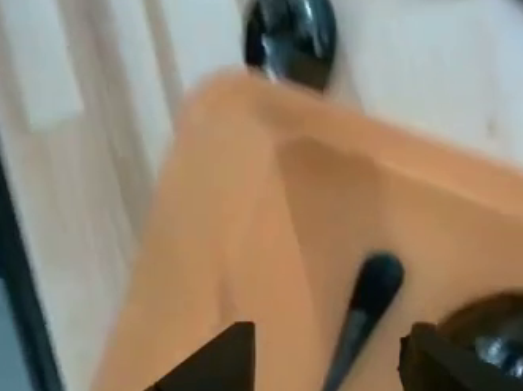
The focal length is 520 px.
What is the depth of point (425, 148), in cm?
19.9
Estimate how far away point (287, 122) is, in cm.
21.5
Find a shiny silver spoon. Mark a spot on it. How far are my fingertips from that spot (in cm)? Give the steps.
Where the fingertips would meet: pixel (328, 345), depth ≈ 10.9 cm
Shiny silver spoon: pixel (292, 16), depth ≈ 20.2 cm
Forward = object depth − fingertip depth = 20.2 − 10.9 = 9.3 cm
Right of the fingertips ≈ -0.5 cm
Down from the fingertips ≈ -11.4 cm
Distance = √(forward² + right² + down²) = √(9.3² + (-0.5)² + (-11.4)²) = 14.7 cm
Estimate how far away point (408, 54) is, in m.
0.198
